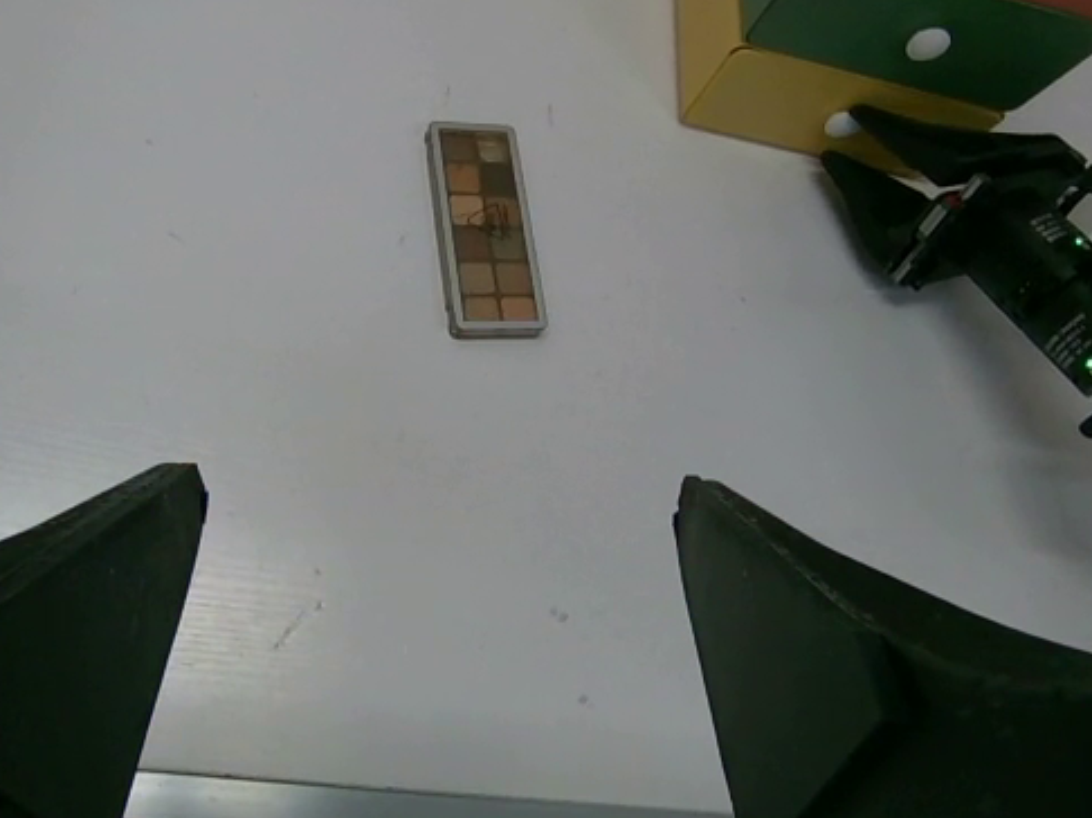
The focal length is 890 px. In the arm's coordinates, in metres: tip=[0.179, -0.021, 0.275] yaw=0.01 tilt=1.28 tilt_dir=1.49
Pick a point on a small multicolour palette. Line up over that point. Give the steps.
Small multicolour palette: pixel (481, 216)
Spot straight below the gripper: (291, 651)
Error right in the image ≈ 0.084 m
Error up in the image ≈ 0.234 m
Image right, in the arm's axes = (cos(yaw), sin(yaw)) = (cos(0.01), sin(0.01)) = (1.000, 0.010)
Image up, in the arm's axes = (-sin(yaw), cos(yaw)) = (-0.010, 1.000)
Move = error right · image right + error up · image up = 0.084 · (1.000, 0.010) + 0.234 · (-0.010, 1.000) = (0.082, 0.235) m
Target = tip + move = (0.179, -0.021) + (0.082, 0.235) = (0.261, 0.214) m
Length of the move = √(0.082² + 0.235²) = 0.249 m
Already lined up (within 0.02 m)? 0.249 ≥ 0.02, so no
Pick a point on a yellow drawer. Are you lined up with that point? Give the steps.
Yellow drawer: pixel (742, 91)
Spot straight below the gripper: (291, 651)
Error right in the image ≈ 0.231 m
Error up in the image ≈ 0.321 m
Image right, in the arm's axes = (cos(yaw), sin(yaw)) = (cos(0.01), sin(0.01)) = (1.000, 0.010)
Image up, in the arm's axes = (-sin(yaw), cos(yaw)) = (-0.010, 1.000)
Move = error right · image right + error up · image up = 0.231 · (1.000, 0.010) + 0.321 · (-0.010, 1.000) = (0.228, 0.323) m
Target = tip + move = (0.179, -0.021) + (0.228, 0.323) = (0.407, 0.302) m
Length of the move = √(0.228² + 0.323²) = 0.395 m
Lined up (within 0.02 m)? 0.395 ≥ 0.02, so no
